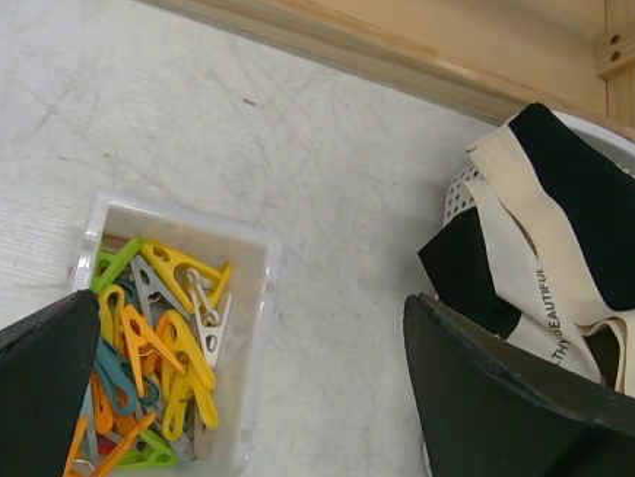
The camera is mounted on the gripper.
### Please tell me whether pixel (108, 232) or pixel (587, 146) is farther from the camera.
pixel (587, 146)

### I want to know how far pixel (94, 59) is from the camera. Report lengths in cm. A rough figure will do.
41 cm

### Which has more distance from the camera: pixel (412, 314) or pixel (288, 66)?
pixel (288, 66)

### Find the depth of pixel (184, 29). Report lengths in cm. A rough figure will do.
44 cm

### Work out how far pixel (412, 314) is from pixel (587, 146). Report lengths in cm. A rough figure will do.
35 cm

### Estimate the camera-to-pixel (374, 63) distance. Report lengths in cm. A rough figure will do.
49 cm

